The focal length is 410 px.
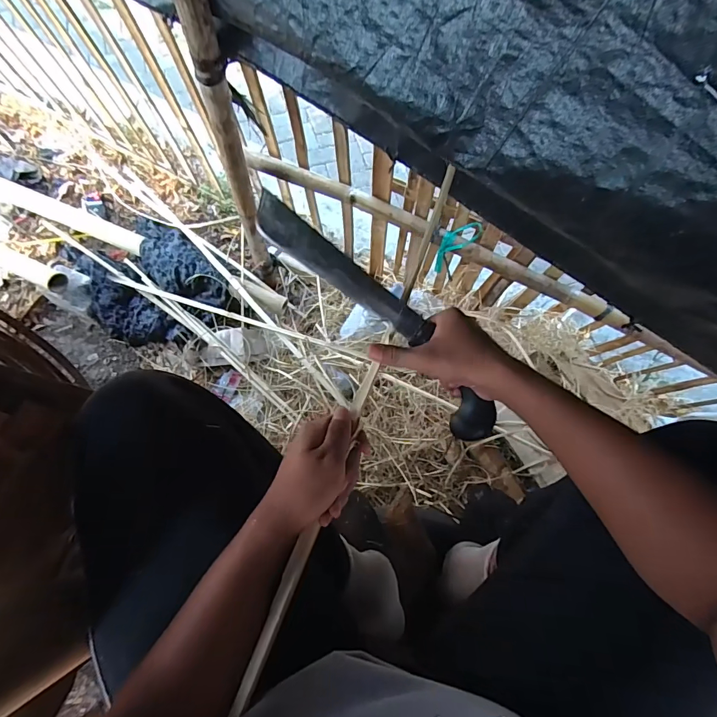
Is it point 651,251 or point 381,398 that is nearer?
point 651,251

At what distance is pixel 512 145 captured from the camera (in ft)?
1.567

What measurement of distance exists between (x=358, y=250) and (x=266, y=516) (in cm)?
119.8

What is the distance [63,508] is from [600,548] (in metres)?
0.519

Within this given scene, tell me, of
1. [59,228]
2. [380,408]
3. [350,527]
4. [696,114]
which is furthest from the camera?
[59,228]

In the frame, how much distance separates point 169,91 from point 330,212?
64.0cm

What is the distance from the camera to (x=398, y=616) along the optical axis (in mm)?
609

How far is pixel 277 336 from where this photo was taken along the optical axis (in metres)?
1.250

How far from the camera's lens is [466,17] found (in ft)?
1.473

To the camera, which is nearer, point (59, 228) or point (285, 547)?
point (285, 547)

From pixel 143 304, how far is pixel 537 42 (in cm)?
120.0

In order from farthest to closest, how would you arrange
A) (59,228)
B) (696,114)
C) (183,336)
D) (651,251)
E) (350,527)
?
(59,228) → (183,336) → (350,527) → (651,251) → (696,114)

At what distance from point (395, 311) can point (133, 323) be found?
1079mm

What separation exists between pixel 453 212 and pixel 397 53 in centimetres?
44.3

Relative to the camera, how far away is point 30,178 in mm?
1456

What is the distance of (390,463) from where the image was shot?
1.068m

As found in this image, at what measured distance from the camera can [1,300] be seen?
1.348 metres

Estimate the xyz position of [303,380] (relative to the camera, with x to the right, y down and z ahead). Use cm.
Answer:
(-15.8, 6.4, 119.6)

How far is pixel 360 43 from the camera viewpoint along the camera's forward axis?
51.8 centimetres

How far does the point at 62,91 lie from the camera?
143.3 cm

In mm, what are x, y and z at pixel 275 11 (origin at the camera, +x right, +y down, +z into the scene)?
(-111, -466, 557)

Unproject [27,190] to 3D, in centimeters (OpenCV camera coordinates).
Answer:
(-115.8, -58.8, 144.8)

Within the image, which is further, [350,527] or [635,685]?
[350,527]
